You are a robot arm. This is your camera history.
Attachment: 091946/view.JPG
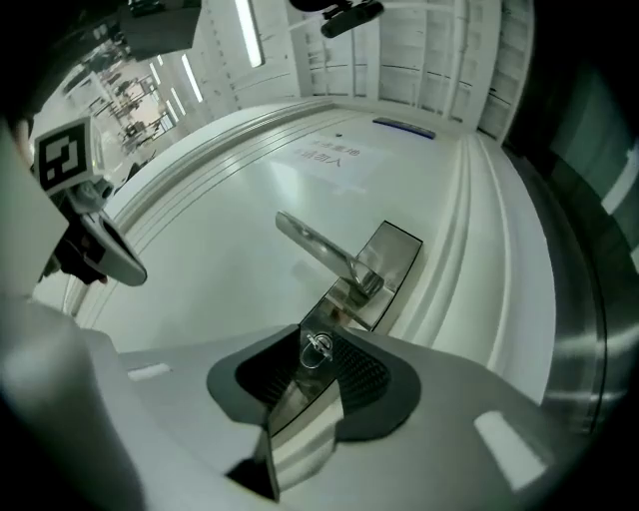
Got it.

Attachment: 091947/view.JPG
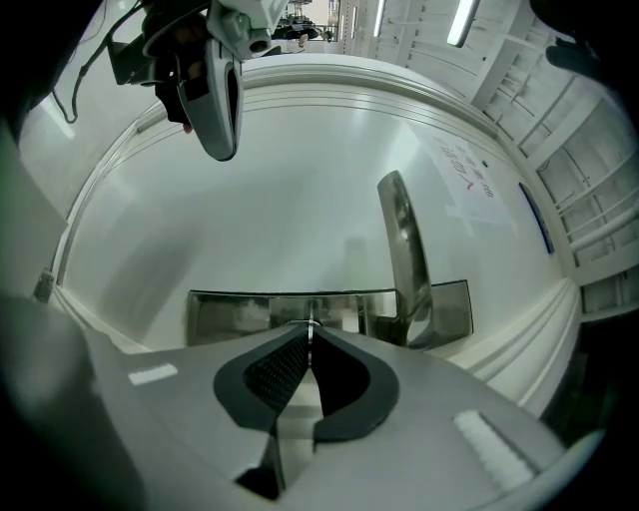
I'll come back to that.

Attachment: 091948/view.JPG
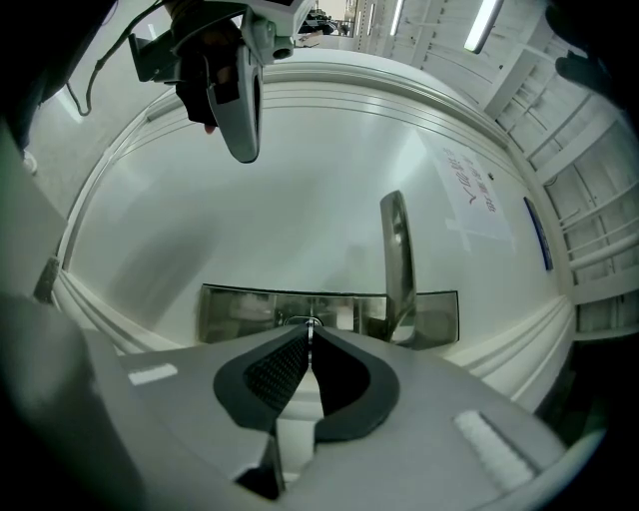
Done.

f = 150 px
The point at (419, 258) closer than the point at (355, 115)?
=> yep
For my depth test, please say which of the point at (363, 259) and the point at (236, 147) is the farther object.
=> the point at (363, 259)
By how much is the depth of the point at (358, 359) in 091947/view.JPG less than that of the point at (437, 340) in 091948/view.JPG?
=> 7.9 centimetres
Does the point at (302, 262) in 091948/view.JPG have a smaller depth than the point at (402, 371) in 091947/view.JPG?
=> nope
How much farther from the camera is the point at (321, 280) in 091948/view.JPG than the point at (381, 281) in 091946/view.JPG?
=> 4.4 centimetres
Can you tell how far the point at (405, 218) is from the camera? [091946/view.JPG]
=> 23.7 centimetres
